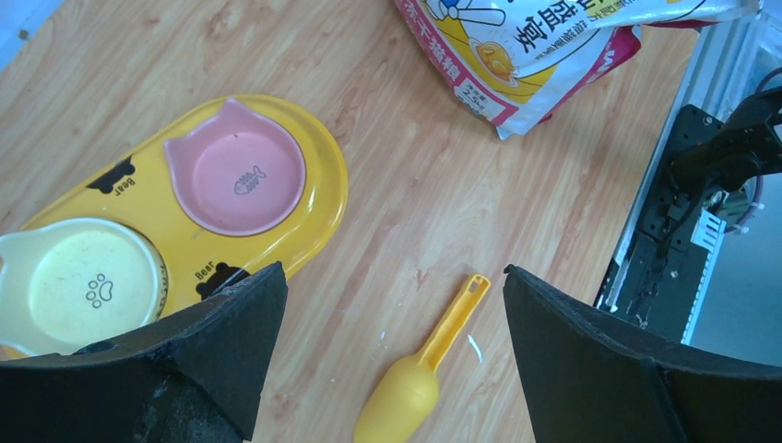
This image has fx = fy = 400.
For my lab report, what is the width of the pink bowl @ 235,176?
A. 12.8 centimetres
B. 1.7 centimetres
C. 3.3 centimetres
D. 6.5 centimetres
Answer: A
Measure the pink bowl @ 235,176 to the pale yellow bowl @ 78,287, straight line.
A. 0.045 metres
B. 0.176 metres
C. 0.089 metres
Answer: B
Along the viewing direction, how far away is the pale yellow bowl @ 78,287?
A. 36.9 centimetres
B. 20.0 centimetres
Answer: A
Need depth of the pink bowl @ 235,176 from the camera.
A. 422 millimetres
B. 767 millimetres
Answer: A
